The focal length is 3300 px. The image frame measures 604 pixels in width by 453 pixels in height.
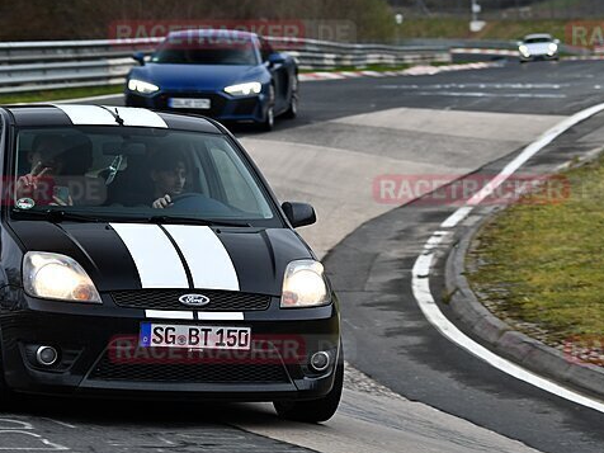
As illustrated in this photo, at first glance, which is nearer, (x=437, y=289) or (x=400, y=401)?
(x=400, y=401)

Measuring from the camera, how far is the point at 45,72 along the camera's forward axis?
208 ft

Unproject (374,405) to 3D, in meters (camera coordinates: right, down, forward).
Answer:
(0.45, 1.10, 20.34)

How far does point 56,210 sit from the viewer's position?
58.5 feet

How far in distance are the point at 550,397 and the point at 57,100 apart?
38.1 metres

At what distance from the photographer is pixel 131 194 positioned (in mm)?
18281

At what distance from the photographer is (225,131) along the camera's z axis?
19806 mm

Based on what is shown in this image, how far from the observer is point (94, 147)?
18.6m

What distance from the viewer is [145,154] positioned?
61.5 ft

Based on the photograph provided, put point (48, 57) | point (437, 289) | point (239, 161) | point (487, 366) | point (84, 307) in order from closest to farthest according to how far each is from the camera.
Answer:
point (84, 307), point (239, 161), point (487, 366), point (437, 289), point (48, 57)

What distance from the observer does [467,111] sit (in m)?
55.8

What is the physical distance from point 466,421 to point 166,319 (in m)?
4.31

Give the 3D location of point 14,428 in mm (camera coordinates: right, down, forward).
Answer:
(-1378, 968, 15781)

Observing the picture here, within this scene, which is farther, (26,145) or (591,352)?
(591,352)

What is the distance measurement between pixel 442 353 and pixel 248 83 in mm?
24131

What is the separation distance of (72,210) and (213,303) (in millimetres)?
1874

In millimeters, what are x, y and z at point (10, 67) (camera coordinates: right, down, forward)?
(-5426, -2956, 61304)

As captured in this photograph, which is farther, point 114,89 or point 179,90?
point 114,89

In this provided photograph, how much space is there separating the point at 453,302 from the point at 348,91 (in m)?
37.9

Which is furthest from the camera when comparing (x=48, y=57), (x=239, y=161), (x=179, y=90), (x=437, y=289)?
(x=48, y=57)

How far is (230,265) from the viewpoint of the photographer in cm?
1670

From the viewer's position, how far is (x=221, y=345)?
53.1 ft

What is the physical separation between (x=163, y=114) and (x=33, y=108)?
835 millimetres
